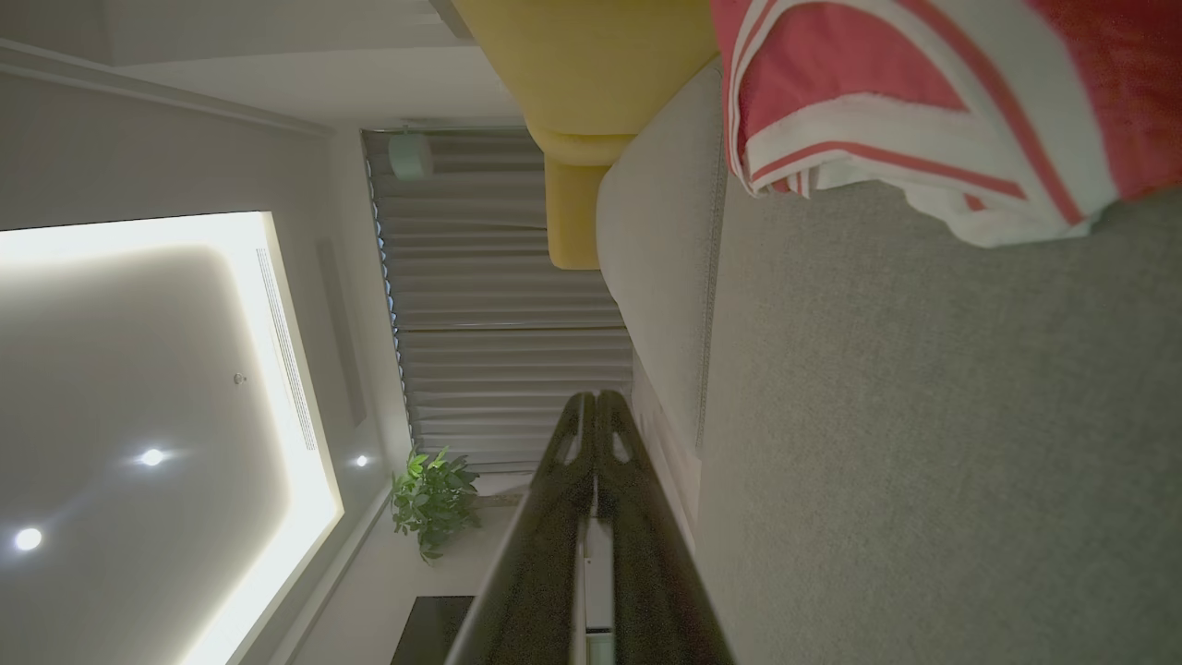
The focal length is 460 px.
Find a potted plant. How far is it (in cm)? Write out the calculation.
Location: (432, 500)
Opposite edges: (396, 527), (469, 471)
Apparent size = √((469 − 396)² + (527 − 471)²) = 92 px
Physical size ≈ 72.5 cm
Distance from the camera = focal length × physical size / apparent size = 460 × 72.5 / 92 = 362.5 cm
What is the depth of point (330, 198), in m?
3.358
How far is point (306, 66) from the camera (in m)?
1.695
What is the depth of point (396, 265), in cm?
359.2
